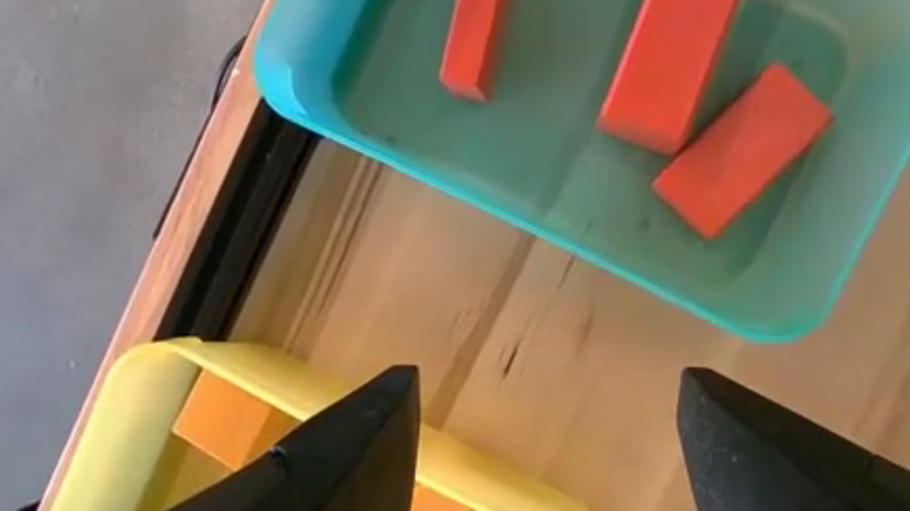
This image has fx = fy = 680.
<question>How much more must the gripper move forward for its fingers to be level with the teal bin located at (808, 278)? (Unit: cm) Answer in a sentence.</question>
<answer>The forward distance from the fingertips along the gripper's axis to the teal bin located at (808, 278) is 10.1 cm.</answer>
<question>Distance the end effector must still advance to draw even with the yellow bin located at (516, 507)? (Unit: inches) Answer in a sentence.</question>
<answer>The remaining forward travel before the fingers are even with the yellow bin located at (516, 507) is 3.4 in.</answer>
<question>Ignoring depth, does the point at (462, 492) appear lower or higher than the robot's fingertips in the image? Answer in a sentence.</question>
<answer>In the image, the point at (462, 492) appears lower than the robot's fingertips.</answer>
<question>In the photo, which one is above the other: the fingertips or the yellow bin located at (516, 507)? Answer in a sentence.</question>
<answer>The fingertips appear above the yellow bin located at (516, 507) in the photo.</answer>
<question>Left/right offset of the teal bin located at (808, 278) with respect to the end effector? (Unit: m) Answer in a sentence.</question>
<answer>For the fingers to line up with the teal bin located at (808, 278), the hand should shift 0.086 m right.</answer>
